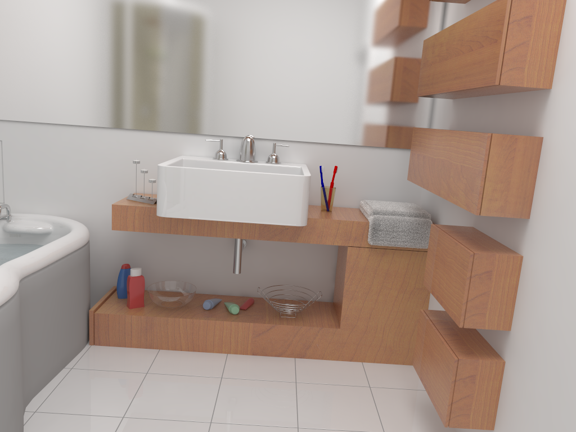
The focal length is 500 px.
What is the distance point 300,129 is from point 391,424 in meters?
1.46

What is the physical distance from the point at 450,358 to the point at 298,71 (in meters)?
1.57

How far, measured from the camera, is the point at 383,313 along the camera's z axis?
242 centimetres

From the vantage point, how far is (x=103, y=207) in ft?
8.77

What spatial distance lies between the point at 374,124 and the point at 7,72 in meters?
1.89

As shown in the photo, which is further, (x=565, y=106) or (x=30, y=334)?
(x=30, y=334)

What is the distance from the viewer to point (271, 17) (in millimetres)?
2481

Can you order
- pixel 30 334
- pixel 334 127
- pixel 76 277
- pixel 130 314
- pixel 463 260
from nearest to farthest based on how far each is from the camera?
pixel 463 260 → pixel 30 334 → pixel 76 277 → pixel 130 314 → pixel 334 127

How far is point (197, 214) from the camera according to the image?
213 cm

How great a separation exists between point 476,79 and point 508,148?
26cm

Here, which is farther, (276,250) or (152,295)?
(276,250)

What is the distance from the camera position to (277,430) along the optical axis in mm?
1886

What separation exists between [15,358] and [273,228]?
1.17 m

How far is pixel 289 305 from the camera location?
8.57 ft

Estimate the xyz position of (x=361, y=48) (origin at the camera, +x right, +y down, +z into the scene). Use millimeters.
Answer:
(373, -843, 2514)

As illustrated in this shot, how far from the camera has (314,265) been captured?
108 inches

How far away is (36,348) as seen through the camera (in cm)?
197

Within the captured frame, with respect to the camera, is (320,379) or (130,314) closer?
(320,379)

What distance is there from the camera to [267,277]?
2.75 meters

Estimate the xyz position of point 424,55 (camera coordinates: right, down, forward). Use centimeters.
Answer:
(60, -70, 218)

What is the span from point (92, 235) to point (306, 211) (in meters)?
1.27

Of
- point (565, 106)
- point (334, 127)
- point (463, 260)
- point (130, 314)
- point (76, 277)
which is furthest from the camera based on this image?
point (334, 127)

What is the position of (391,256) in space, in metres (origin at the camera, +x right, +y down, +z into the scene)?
(0.49, 0.19, 2.36)
